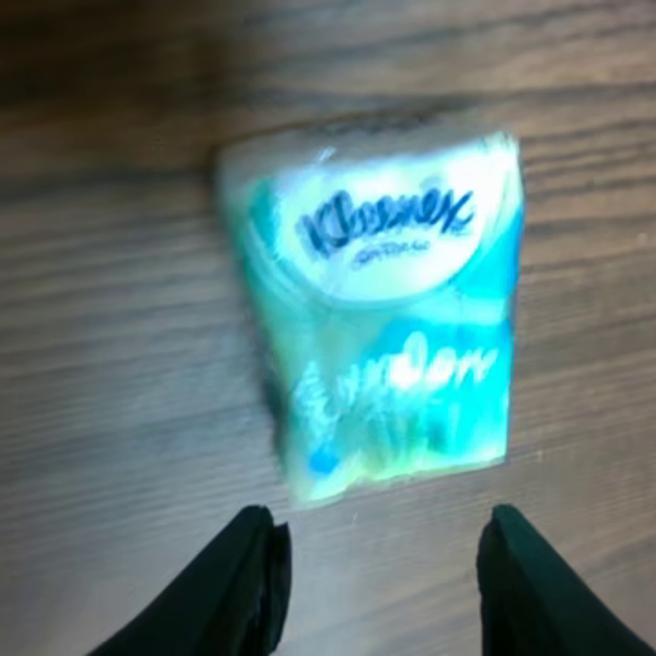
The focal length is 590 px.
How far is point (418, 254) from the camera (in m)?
0.102
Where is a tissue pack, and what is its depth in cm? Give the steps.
Position in the image: (379, 310)
Opposite edges: (255, 328), (517, 266)
Span in pixels = sqrt((517 - 255)^2 + (328 - 266)^2) = 269 px
Physical span ≈ 5.0 cm
Depth = focal length * physical span / span in pixels = 590 * 5.0 / 269 = 11.0 cm
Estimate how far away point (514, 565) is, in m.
0.072
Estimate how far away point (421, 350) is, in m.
0.110
